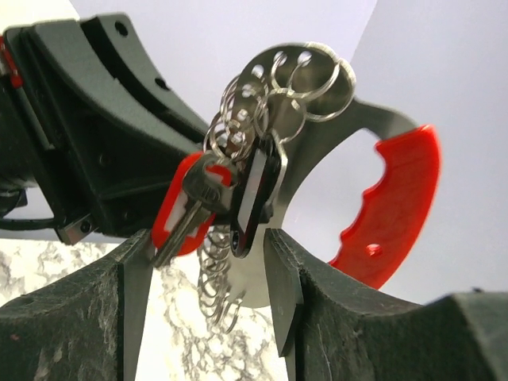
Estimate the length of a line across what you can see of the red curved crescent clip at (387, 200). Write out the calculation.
Actual size ≈ 2.5 cm
Endpoints: (364, 191), (426, 216)
Size in the image = √((426 − 364)² + (216 − 191)²) = 67 px
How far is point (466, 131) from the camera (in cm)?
61.3
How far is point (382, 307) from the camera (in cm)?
6.4
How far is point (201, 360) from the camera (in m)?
0.513
